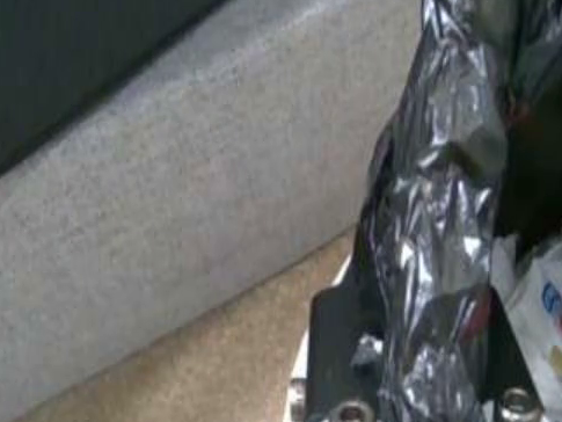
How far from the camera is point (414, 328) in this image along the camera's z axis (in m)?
0.09

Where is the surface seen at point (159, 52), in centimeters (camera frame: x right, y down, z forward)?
(-6.0, -5.8, 29.1)

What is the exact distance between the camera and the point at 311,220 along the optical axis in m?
0.38

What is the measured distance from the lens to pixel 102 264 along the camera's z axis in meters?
0.33

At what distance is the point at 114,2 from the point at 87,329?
159mm

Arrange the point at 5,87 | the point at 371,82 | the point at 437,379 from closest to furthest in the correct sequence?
the point at 437,379 < the point at 5,87 < the point at 371,82

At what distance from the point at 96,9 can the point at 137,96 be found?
35 millimetres

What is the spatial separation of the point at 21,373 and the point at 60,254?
8.0cm

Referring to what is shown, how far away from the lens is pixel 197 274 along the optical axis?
0.36m

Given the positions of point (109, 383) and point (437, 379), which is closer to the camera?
point (437, 379)

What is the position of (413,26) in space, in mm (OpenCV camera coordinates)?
(78, -81, 336)

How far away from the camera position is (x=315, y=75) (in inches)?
12.48

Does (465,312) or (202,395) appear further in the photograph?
(202,395)

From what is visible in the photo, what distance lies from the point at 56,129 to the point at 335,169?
0.545 feet

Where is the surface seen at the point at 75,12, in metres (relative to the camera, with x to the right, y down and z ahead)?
(-0.088, -0.063, 0.256)

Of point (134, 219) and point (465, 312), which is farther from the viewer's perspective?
point (134, 219)

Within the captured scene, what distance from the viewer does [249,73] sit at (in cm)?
29.8

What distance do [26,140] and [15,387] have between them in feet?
0.47

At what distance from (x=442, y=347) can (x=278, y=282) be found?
1.032 ft

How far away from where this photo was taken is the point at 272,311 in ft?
1.32

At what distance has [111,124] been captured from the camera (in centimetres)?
28.1

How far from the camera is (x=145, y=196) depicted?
313 mm

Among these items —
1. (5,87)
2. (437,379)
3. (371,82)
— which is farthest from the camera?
(371,82)
